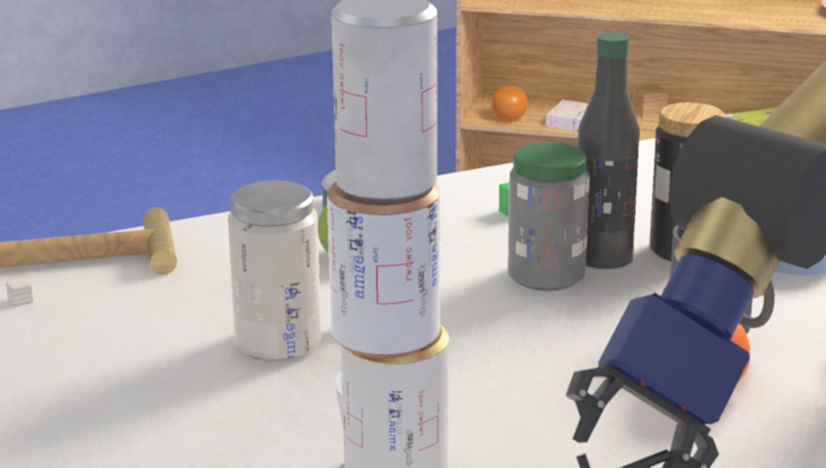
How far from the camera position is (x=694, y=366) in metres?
1.15

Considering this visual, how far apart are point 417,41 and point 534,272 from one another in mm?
604

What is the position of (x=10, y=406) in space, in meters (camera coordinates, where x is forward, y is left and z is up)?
(1.416, 0.342, -0.146)

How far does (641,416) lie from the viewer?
4.570 ft

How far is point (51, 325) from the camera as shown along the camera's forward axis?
5.097 feet

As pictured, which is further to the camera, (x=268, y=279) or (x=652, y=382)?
(x=268, y=279)

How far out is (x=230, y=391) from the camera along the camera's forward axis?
143.7 centimetres

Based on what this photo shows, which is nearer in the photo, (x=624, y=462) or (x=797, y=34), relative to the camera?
(x=624, y=462)

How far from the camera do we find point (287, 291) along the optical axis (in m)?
1.45

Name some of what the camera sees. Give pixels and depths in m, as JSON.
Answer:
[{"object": "hammer", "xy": [100, 246], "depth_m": 1.673}, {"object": "bottle", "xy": [611, 158], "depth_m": 1.609}]

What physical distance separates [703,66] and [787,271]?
1.78 m

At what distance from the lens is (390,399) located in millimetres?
1123

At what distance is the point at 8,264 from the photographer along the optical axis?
1.66 m

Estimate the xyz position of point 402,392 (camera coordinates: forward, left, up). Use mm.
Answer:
(1121, 7, -106)

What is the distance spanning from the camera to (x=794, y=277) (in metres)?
1.64

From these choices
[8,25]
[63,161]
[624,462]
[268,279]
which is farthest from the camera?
[8,25]

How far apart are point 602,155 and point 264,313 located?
37.6 centimetres

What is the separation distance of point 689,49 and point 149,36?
5.142ft
